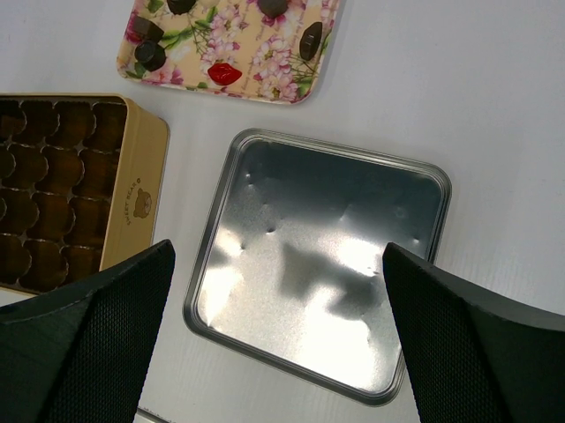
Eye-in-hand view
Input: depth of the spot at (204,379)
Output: Around 29.8 cm.
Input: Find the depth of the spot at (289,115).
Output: Approximately 30.6 cm.
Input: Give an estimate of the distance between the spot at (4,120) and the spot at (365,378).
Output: I get 40.9 cm.
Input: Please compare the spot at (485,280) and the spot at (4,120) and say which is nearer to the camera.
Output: Should be the spot at (485,280).
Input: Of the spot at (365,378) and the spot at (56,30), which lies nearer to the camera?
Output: The spot at (365,378) is closest.
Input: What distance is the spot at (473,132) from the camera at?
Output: The depth is 26.4 cm.
